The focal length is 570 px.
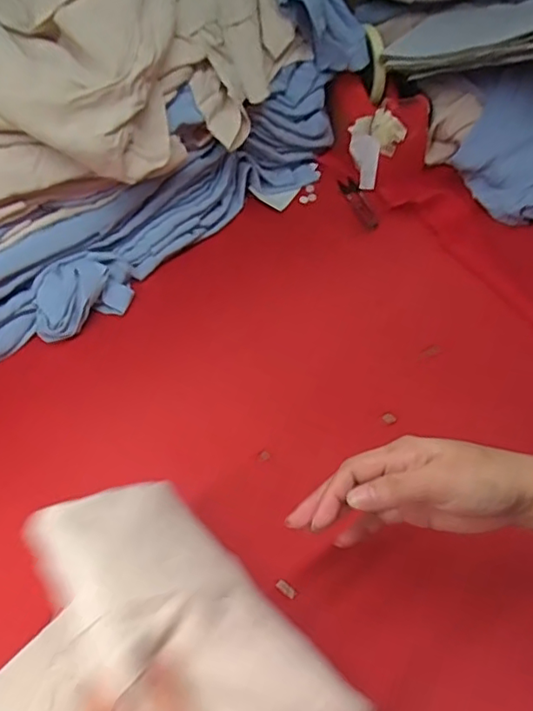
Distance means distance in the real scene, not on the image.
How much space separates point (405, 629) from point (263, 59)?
1.994ft

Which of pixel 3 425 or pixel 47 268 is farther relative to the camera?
pixel 47 268

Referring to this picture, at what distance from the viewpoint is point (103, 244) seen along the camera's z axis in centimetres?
62.6

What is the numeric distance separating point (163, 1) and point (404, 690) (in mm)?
627

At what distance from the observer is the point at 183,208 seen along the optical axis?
2.224 feet

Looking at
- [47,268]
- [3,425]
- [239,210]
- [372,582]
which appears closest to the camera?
[372,582]

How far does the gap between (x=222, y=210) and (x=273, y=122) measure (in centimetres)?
11.5

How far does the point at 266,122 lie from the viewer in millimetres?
712

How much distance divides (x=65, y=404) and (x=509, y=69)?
571 millimetres

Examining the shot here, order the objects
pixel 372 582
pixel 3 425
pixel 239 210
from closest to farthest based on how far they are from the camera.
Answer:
1. pixel 372 582
2. pixel 3 425
3. pixel 239 210

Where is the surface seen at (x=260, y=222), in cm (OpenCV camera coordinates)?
(-0.7, -15.2, 71.9)

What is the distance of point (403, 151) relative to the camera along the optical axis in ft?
2.38

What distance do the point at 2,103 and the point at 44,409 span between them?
10.14 inches

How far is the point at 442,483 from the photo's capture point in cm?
32.0

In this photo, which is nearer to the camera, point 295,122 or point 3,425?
point 3,425

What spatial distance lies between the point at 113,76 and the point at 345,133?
1.097 ft

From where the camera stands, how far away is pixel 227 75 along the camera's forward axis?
64.2cm

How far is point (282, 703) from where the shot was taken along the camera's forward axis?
0.28 m

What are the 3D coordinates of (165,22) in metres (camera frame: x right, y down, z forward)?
(-0.092, -0.300, 0.590)

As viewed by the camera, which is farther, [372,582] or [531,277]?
[531,277]

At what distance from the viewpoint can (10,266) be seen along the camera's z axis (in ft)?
1.91

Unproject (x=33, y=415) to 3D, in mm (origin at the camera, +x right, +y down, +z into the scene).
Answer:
(-223, 60, 548)

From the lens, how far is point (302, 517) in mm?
372
